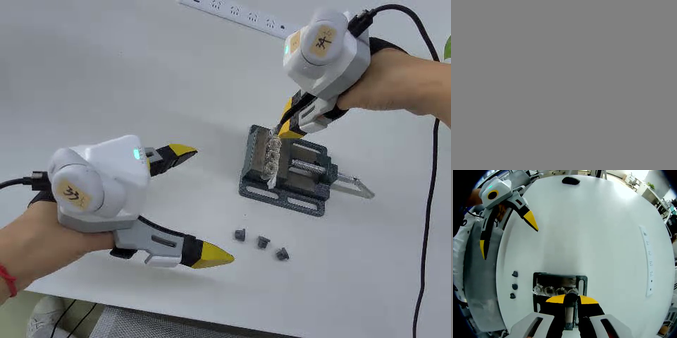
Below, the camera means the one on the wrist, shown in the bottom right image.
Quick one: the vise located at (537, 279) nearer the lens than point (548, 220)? yes
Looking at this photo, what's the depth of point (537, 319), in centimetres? Maybe 4.6 centimetres.
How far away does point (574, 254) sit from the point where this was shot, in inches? Its depth is about 7.9 inches.
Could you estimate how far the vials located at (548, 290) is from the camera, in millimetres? Approximately 135 millimetres.
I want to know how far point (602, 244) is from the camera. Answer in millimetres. I'd say 201 millimetres.
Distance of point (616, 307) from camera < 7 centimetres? no
